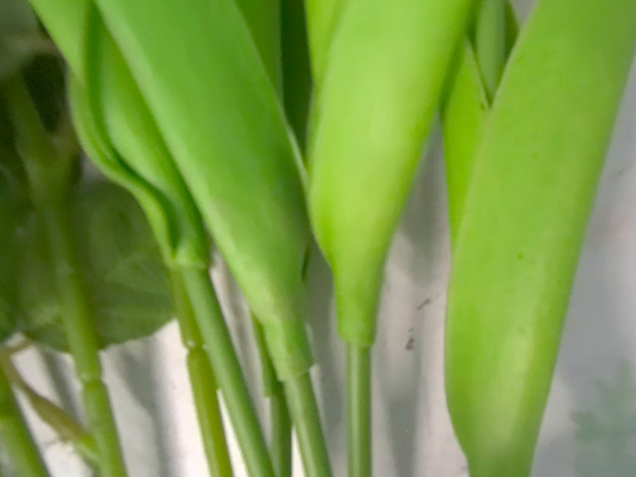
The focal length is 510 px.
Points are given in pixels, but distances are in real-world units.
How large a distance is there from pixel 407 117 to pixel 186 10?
0.037 meters

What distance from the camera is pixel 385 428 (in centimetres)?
12.2

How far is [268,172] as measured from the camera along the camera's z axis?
3.94 inches

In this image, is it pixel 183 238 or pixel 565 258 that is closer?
pixel 565 258

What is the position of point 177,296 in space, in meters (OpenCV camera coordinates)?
(-0.029, 0.013, 0.131)

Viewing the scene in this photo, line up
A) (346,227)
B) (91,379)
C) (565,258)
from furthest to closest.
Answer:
(91,379)
(346,227)
(565,258)

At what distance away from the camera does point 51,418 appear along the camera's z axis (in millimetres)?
134

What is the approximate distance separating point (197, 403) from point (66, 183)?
0.178 ft

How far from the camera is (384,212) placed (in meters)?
0.097

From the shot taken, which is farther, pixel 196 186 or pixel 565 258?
pixel 196 186

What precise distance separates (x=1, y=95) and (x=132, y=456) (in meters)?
0.079

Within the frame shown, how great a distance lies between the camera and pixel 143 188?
0.349 feet

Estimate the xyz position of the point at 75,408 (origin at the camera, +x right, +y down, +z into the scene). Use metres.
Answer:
(-0.053, 0.038, 0.142)

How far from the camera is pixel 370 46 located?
3.56 inches

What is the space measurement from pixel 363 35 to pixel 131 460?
109 mm

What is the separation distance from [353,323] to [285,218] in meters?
0.023

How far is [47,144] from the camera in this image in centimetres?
13.6

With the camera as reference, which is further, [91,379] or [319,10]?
[91,379]

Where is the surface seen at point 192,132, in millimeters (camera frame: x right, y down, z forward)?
(-19, -16, 96)

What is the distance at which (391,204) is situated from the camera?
0.097 metres

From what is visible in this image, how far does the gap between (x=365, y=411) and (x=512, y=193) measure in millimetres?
57

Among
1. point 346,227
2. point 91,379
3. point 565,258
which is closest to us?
point 565,258

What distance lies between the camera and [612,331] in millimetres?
106
